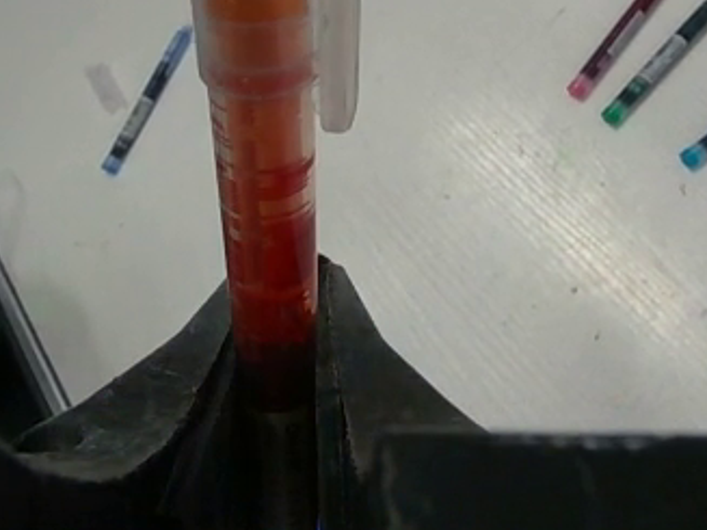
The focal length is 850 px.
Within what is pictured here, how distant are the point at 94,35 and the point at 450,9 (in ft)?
0.901

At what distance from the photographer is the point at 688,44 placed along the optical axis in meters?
0.454

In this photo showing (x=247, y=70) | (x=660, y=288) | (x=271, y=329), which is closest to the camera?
(x=247, y=70)

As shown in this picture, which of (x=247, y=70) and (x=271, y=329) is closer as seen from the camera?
(x=247, y=70)

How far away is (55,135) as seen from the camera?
60.4 centimetres

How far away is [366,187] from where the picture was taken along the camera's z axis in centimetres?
50.5

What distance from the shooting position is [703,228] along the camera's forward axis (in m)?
0.432

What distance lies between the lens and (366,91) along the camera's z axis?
52.0 centimetres

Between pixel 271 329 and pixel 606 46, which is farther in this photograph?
pixel 606 46

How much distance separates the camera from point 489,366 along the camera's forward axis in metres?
0.455

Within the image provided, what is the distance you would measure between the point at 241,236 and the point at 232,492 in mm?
35

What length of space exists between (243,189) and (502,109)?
0.425m

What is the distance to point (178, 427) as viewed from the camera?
0.082 m

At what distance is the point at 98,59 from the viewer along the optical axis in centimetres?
60.7

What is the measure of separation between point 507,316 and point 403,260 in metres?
0.067

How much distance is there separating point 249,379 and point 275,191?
1.26 inches

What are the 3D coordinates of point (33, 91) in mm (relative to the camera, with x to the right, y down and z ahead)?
(-242, -130, 623)

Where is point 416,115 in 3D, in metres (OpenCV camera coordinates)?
(0.037, -0.090, 0.505)

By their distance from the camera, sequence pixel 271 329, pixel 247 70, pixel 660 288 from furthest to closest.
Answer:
pixel 660 288 > pixel 271 329 > pixel 247 70

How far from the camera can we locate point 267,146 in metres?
0.077

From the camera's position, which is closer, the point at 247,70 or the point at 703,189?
the point at 247,70

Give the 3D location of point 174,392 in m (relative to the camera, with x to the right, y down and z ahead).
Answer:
(-0.019, 0.013, 0.091)

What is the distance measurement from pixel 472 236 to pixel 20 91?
0.372 meters
